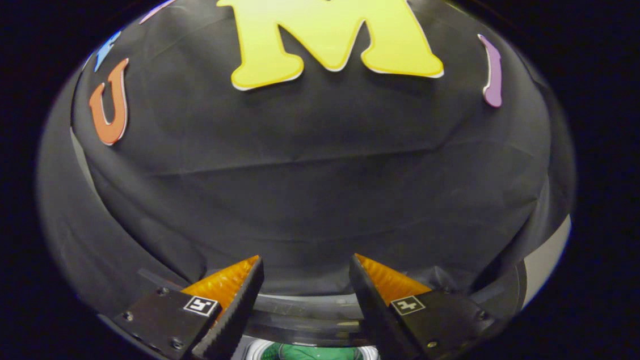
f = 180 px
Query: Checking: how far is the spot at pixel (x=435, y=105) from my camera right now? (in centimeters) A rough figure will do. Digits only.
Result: 28
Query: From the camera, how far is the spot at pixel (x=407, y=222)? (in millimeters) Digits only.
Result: 507
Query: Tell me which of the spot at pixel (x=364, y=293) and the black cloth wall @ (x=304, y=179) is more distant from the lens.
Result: black cloth wall @ (x=304, y=179)
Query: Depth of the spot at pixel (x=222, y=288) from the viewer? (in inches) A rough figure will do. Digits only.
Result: 3
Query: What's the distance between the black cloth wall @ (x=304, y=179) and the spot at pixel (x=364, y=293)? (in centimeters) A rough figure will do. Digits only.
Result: 32
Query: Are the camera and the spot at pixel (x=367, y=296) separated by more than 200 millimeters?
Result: nope
